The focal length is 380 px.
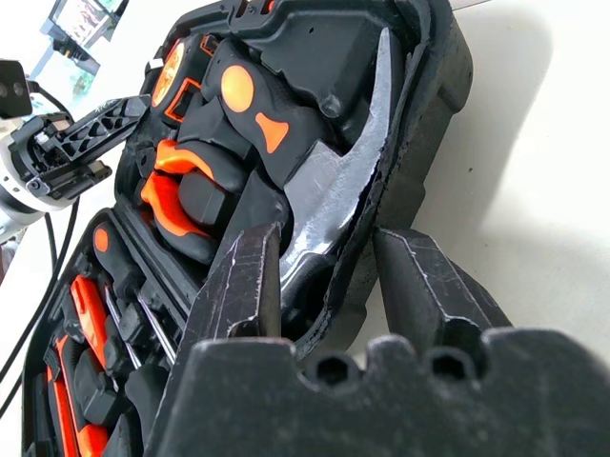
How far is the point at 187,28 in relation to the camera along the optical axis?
0.241 meters

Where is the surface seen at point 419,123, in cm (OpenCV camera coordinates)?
(2.8, -2.5, 9.0)

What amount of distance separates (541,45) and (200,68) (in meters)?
0.179

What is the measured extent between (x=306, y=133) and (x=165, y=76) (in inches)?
6.13

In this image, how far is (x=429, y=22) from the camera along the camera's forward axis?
3.65 inches

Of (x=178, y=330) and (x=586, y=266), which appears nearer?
(x=586, y=266)

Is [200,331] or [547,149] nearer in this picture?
[200,331]

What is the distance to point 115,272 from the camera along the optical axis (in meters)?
0.215

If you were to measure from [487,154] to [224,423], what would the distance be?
11.7cm

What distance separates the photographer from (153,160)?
22.7cm

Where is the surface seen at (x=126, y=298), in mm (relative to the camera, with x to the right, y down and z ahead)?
(-97, 40, 206)

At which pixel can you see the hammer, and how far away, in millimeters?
(338,190), 97 millimeters

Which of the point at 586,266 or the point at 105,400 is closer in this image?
the point at 586,266

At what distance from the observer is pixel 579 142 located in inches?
4.16

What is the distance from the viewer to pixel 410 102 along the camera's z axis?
3.61 inches

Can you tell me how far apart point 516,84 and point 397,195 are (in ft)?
0.216

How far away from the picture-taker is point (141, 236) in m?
0.210

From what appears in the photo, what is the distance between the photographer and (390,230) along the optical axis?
8.7 centimetres
